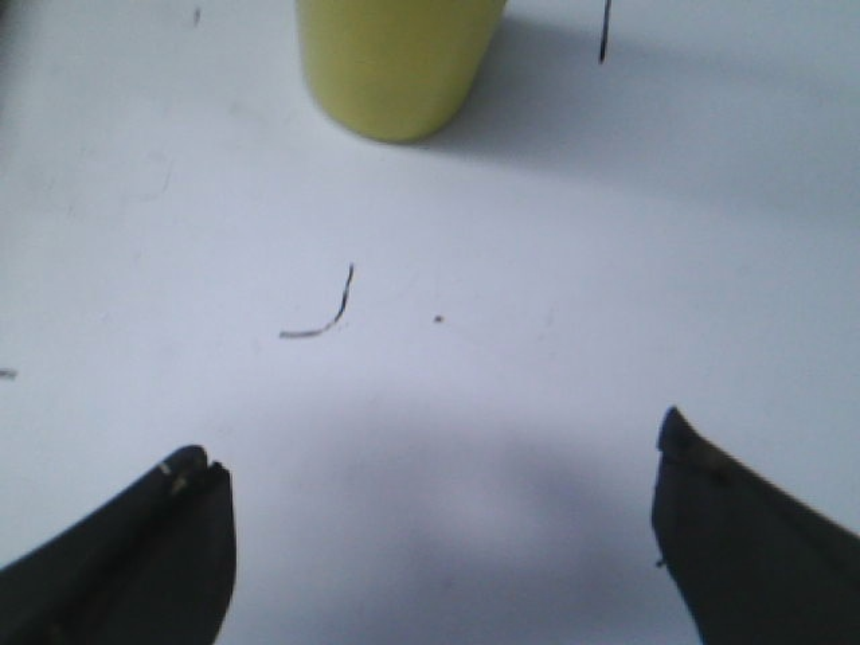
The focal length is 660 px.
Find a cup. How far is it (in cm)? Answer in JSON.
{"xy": [390, 66], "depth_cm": 19.7}
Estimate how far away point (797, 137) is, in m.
0.270
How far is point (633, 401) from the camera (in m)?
0.241
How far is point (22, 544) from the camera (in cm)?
20.6
